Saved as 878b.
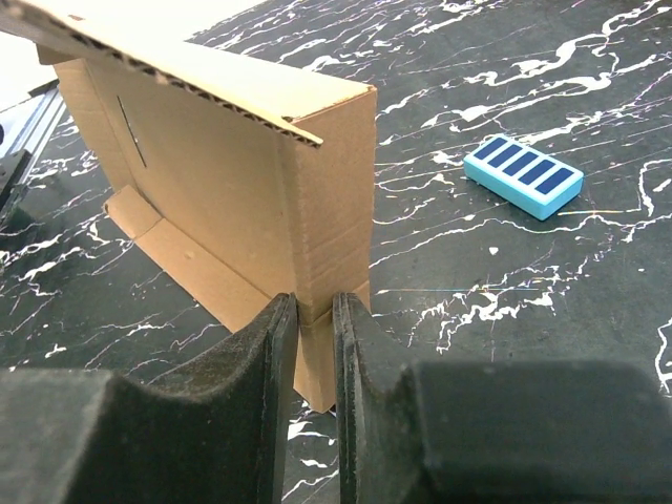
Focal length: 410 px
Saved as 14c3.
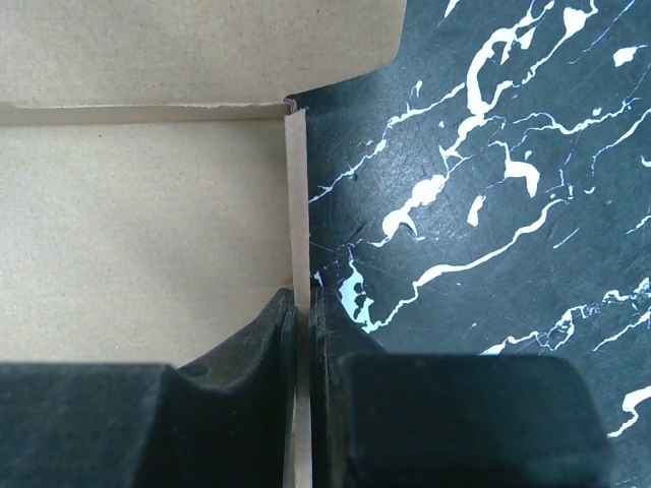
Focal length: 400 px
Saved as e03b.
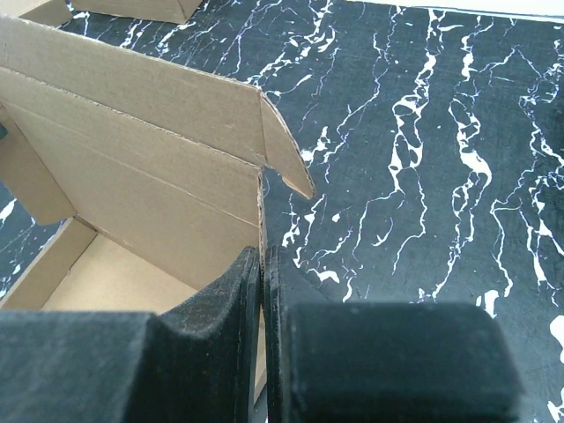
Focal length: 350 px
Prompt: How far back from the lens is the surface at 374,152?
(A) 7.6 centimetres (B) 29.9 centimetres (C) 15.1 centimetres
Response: B

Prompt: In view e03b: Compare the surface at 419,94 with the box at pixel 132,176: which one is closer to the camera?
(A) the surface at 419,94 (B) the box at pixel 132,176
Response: B

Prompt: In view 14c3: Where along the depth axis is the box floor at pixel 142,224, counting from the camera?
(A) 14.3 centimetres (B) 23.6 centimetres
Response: A

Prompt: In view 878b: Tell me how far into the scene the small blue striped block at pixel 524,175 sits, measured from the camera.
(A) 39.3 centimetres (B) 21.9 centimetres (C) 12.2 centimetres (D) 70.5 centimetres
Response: B

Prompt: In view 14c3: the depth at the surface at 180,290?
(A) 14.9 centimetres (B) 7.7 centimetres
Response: A

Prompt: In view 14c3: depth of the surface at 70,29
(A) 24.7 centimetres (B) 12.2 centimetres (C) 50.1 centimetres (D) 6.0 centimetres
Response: B

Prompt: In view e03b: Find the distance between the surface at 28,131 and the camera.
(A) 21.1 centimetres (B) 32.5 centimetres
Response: A

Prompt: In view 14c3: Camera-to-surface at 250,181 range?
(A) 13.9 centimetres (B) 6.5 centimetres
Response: A

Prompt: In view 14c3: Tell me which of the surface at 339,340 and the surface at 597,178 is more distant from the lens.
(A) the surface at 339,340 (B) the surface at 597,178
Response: B

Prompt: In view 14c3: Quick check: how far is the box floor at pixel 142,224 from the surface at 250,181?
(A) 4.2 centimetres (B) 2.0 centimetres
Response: A

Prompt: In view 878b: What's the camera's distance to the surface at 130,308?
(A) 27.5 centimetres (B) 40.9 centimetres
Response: A

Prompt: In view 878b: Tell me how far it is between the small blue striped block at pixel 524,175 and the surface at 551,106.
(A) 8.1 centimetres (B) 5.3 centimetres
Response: A

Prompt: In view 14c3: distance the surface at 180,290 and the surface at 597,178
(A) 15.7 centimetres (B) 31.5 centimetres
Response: A

